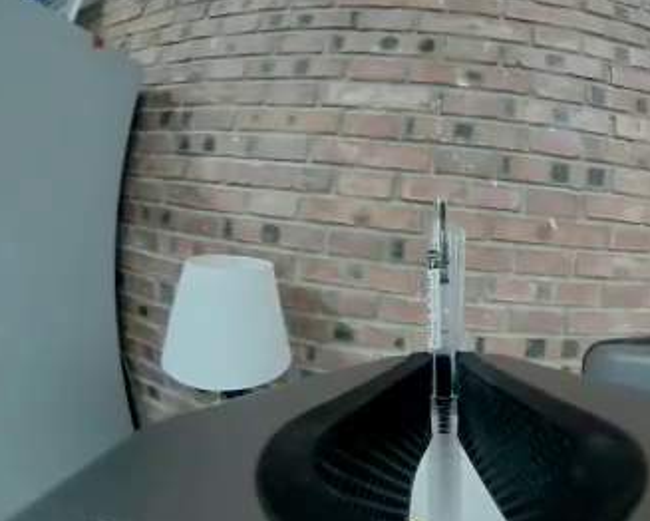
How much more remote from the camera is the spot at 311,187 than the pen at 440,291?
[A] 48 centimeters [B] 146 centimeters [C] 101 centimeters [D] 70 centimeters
A

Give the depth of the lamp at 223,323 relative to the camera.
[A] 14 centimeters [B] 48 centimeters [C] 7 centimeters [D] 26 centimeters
B

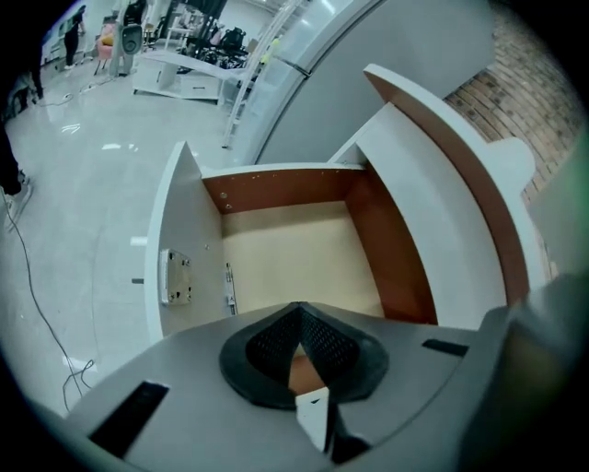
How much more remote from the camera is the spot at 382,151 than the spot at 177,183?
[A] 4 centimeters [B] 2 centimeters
A

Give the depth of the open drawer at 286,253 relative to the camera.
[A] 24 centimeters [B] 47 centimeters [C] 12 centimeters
A

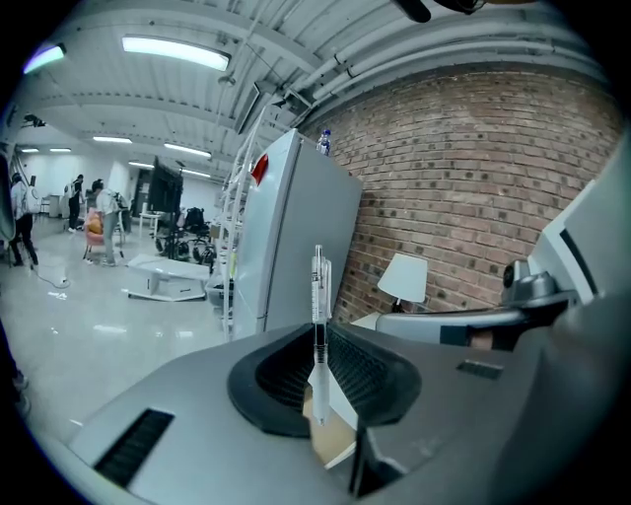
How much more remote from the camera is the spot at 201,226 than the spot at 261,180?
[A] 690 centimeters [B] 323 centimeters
B

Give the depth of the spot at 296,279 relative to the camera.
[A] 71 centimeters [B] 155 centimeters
A

